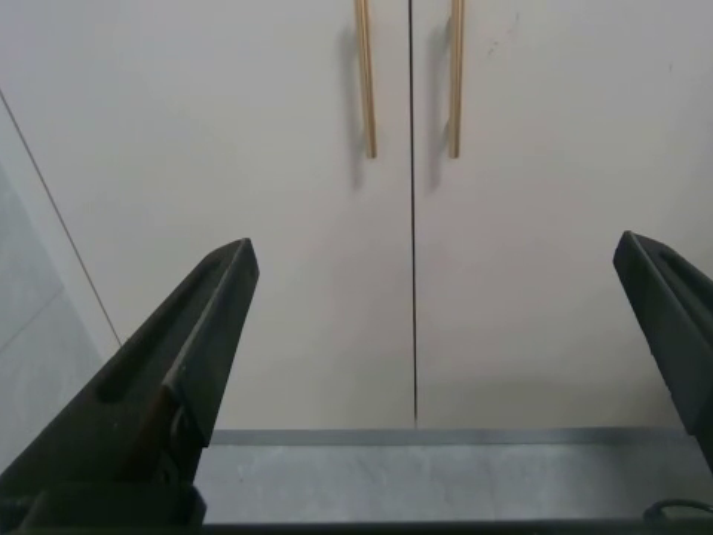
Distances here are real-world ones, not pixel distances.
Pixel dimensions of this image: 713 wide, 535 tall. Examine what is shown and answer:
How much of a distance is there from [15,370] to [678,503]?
937mm

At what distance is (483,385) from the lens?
27.83 inches

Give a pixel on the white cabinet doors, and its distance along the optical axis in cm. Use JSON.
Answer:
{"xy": [553, 223], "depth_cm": 54.4}

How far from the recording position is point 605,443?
794 millimetres

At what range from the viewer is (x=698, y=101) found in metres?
0.452

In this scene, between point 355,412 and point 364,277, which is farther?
point 355,412

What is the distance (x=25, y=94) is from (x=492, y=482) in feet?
2.661

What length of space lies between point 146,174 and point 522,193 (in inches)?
16.54

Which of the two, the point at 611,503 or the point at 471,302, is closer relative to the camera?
the point at 471,302

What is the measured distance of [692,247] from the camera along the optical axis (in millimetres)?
542

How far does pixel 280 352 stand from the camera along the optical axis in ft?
2.297

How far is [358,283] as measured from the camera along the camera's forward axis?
2.029ft

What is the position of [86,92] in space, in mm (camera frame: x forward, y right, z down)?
(515, -271, -177)

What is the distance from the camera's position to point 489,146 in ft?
1.646

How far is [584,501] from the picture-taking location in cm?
73.0

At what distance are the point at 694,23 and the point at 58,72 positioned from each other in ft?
2.012

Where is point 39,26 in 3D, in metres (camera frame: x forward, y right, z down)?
(0.483, -0.297, -0.227)
